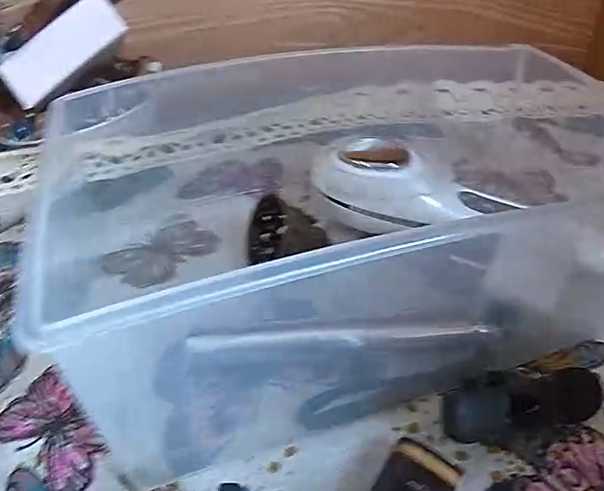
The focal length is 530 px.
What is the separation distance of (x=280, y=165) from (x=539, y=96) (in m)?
0.153

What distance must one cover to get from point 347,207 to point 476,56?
0.128 meters

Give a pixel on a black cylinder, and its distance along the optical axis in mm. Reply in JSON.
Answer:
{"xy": [525, 404], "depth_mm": 141}

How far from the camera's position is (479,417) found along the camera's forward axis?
0.442 ft

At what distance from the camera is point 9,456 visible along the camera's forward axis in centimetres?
15.0

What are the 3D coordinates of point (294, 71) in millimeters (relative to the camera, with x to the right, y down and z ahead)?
(-5, -86, 249)

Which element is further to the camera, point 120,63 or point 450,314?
point 120,63

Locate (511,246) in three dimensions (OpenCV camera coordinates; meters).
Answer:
(0.055, -0.001, 0.131)

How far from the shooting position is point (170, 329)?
10.7cm

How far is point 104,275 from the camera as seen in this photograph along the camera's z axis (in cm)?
22.2

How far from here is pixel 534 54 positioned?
0.881 ft

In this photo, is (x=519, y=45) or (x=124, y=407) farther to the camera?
(x=519, y=45)

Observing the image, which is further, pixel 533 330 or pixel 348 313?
pixel 533 330

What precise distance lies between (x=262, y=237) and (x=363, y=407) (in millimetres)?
81

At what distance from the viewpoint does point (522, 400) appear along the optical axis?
14.1 centimetres

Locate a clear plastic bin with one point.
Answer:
(111, 313)

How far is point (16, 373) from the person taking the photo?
0.579 ft

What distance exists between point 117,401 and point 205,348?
0.026 m

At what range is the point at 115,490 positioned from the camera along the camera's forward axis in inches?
5.57
